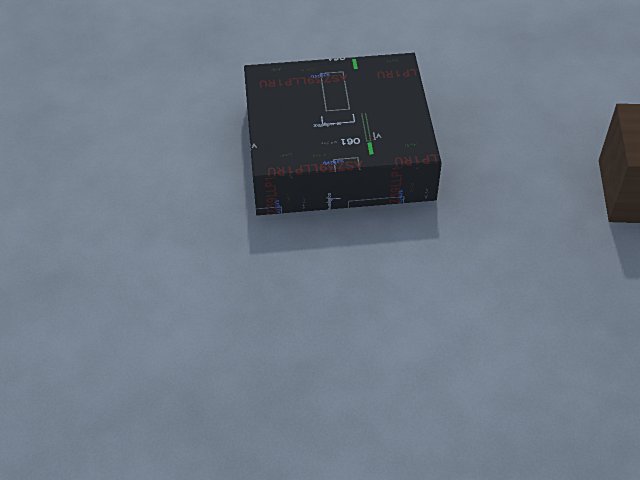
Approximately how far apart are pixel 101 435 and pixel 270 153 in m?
0.144

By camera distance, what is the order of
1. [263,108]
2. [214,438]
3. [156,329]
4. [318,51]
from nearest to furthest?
[214,438] < [156,329] < [263,108] < [318,51]

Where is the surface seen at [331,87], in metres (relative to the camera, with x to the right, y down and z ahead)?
(0.006, -0.073, 0.471)

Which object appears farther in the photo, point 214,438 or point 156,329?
point 156,329

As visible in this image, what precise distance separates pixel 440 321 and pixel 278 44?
0.638 ft

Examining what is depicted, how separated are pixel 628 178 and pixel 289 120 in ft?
0.508

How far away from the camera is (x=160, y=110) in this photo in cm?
50.1

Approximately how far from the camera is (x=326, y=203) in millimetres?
455

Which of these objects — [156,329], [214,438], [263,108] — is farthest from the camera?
[263,108]

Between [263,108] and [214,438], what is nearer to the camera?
[214,438]

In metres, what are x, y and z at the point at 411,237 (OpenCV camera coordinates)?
(0.042, -0.001, 0.449)

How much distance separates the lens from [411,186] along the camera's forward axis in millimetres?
451

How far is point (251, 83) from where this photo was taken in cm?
47.3

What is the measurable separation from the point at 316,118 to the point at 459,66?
0.341 ft

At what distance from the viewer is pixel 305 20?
0.544 metres

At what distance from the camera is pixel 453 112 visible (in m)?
0.499

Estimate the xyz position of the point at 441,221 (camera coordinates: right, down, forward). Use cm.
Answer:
(5.6, -0.9, 45.5)

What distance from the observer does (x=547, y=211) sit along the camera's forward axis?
1.502 ft

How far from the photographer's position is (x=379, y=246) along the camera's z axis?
446 mm

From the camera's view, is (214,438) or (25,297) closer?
(214,438)

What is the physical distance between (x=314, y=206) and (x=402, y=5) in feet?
0.520

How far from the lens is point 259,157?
1.453 feet

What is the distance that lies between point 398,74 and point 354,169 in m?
0.066
